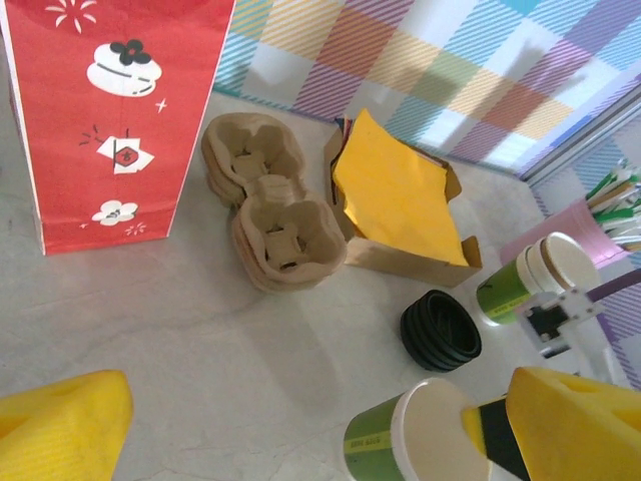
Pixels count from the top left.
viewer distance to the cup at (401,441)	27.9cm
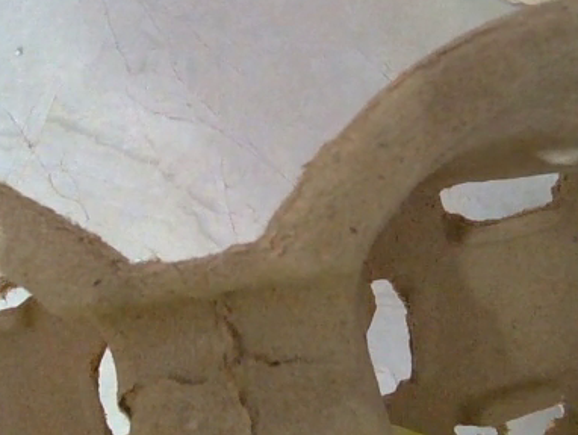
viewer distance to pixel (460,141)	6.9cm
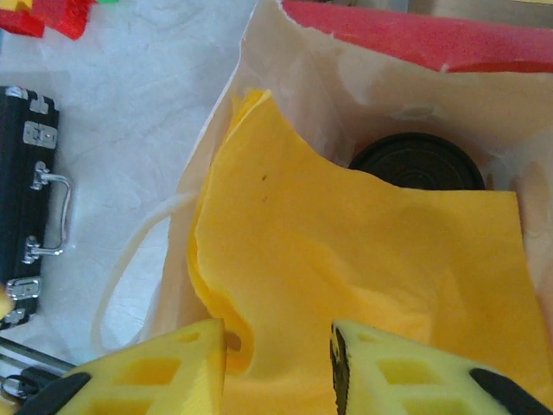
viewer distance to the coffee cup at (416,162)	20.7cm
